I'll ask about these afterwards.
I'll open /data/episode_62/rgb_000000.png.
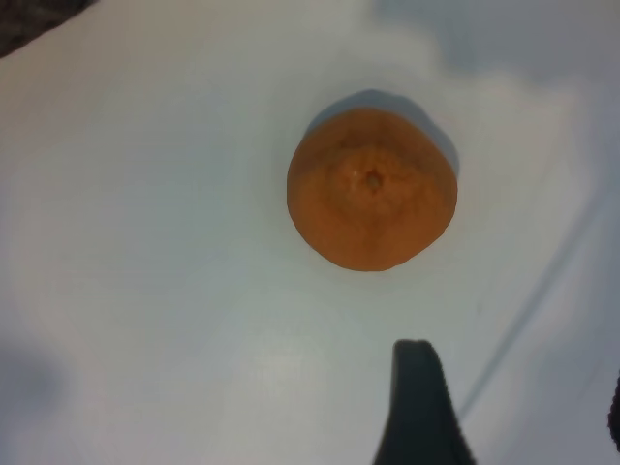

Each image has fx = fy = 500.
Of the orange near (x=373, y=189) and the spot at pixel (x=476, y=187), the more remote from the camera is the spot at pixel (x=476, y=187).
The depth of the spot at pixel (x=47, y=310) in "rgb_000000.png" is 13.5 inches.
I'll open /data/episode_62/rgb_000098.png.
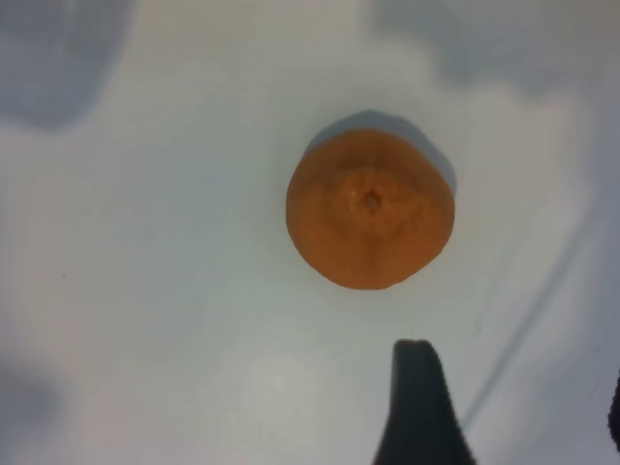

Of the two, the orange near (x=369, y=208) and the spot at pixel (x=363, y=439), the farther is the spot at pixel (x=363, y=439).
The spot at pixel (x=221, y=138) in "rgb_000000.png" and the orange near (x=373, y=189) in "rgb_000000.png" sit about 4.6 inches from each other.
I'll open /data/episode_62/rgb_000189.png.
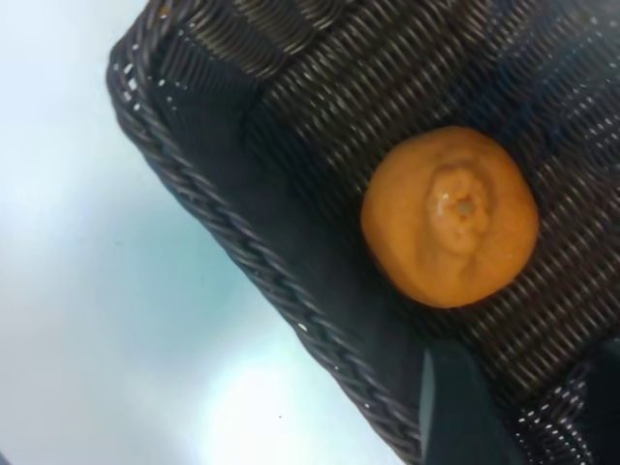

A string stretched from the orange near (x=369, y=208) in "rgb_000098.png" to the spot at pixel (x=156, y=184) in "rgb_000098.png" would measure 5.9 inches.
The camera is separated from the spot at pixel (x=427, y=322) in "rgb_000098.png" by 12.9 inches.
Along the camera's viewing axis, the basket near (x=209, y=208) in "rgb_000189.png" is 9.1 inches out.
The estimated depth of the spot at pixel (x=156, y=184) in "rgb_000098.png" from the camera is 13.0 inches.
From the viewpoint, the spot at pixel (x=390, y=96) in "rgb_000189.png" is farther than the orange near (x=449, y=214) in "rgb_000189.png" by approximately 2.1 inches.
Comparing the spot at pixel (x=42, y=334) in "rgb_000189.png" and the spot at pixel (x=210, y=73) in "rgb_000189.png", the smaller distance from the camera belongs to the spot at pixel (x=210, y=73) in "rgb_000189.png".
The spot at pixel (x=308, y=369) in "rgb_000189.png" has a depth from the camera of 12.5 inches.
